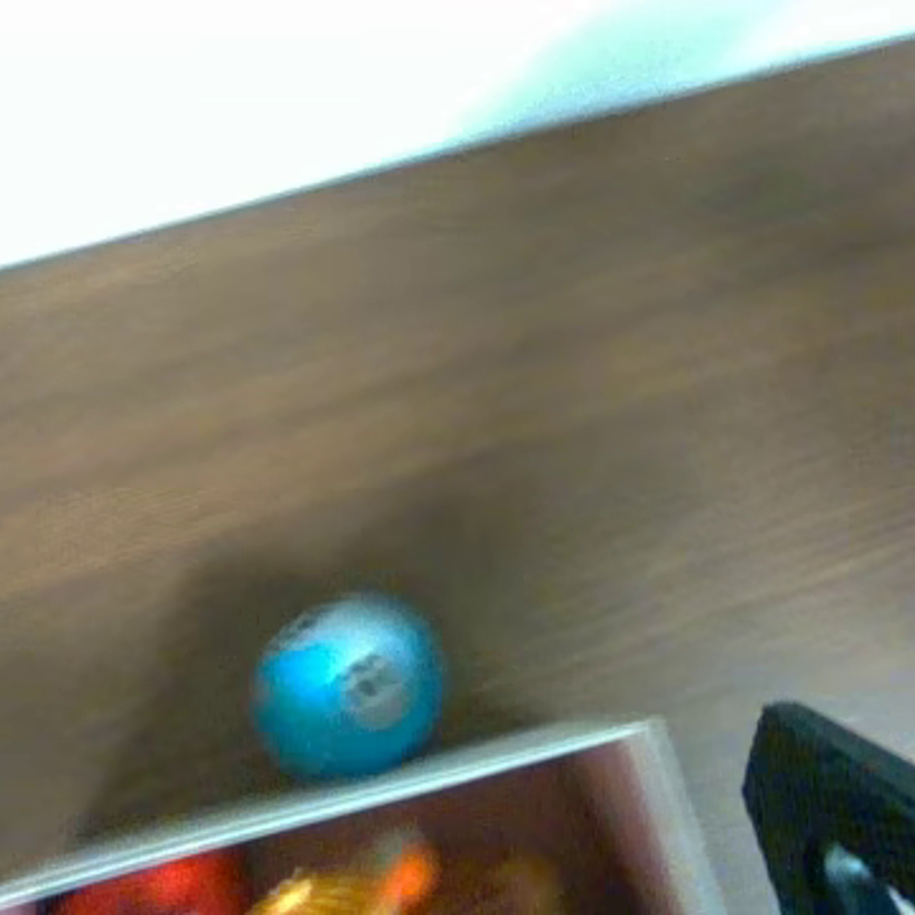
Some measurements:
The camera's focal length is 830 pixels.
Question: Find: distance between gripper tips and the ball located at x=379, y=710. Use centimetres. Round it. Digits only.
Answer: 19

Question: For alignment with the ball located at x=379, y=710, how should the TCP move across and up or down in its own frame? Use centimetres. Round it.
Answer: right 1, down 12

